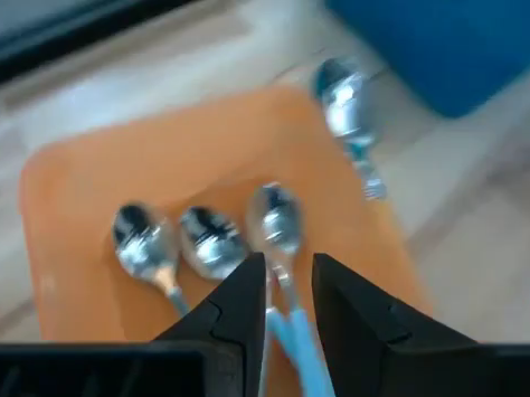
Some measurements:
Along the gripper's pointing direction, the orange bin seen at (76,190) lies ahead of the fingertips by 0.06 m.
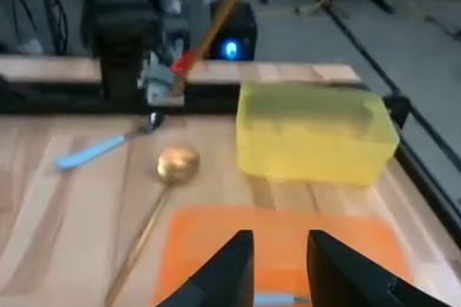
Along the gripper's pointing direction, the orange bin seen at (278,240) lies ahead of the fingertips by 0.22 m.
